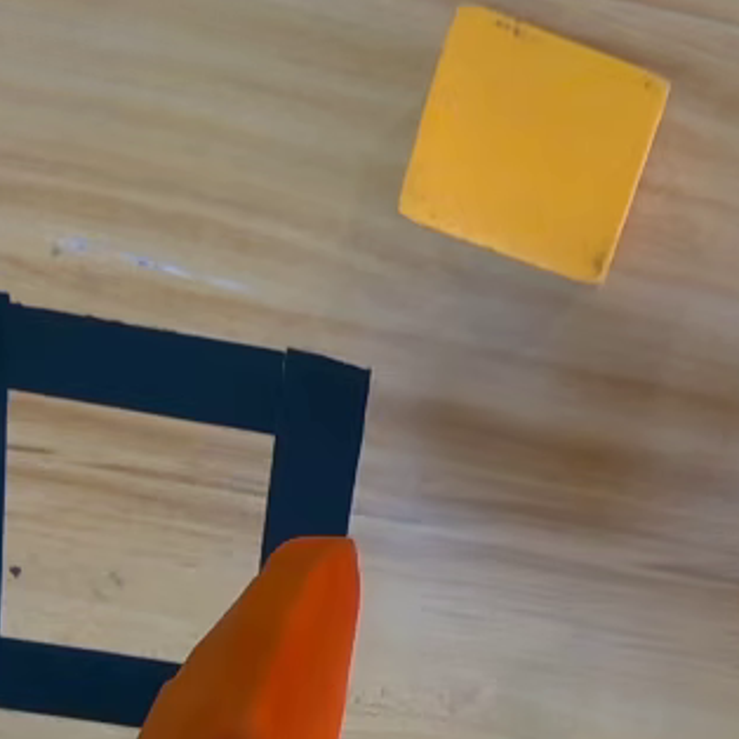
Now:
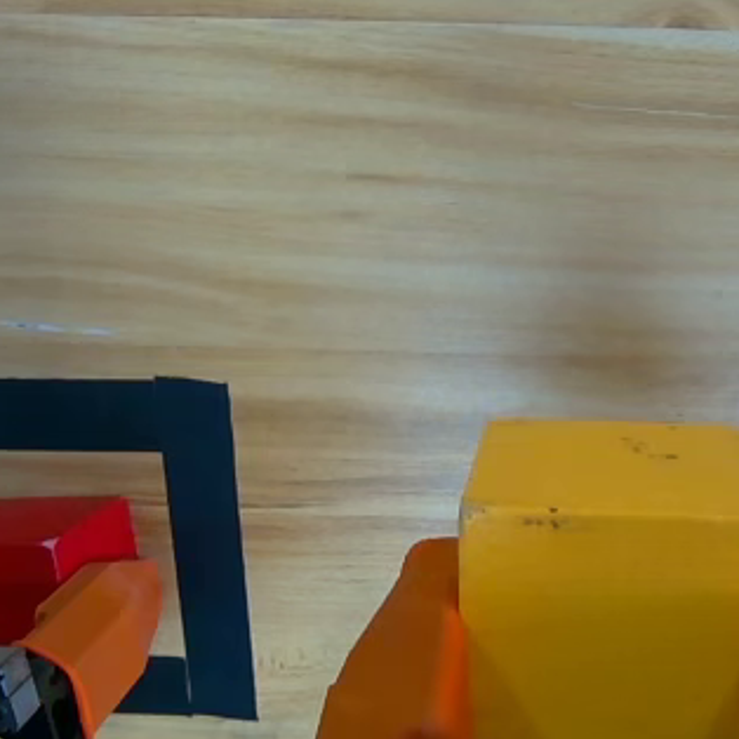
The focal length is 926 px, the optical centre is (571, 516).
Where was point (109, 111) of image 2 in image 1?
[307, 41]
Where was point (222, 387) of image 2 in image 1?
[364, 374]
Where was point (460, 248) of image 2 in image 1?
[669, 267]
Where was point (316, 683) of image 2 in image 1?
[389, 726]
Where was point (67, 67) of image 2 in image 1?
out of view
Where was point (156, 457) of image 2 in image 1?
[266, 440]
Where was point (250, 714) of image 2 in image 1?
out of view
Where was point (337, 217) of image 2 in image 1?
hidden
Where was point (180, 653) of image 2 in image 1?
hidden
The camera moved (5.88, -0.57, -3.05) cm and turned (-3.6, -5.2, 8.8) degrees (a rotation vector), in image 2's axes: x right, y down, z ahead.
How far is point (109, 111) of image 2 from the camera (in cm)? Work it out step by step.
Same point in image 1: (307, 41)
Lens distortion: small
Without the rotation = (307, 41) rotated by (3.6, 5.2, -8.8) degrees = (314, 19)
Shift in x = 314 - 109 = 205 px
Pixels from centre = 314 - 571 = -257 px
Depth = (focal length * move right - pixels from centre * move ahead) / shift = (926 * 5.88 - (-257) * (-3.05)) / 205 = (5444.88 - 783.85) / 205 = 4661.03 / 205 = 22.7 cm
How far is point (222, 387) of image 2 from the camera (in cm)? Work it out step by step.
Same point in image 1: (364, 374)
Lens distortion: small
Without the rotation = (364, 374) rotated by (3.6, 5.2, -8.8) degrees = (425, 344)
Shift in x = 425 - 222 = 203 px
Pixels from centre = 425 - 571 = -146 px
Depth = (focal length * move right - pixels from centre * move ahead) / shift = (926 * 5.88 - (-146) * (-3.05)) / 203 = (5444.88 - 445.3) / 203 = 4999.58 / 203 = 24.6 cm
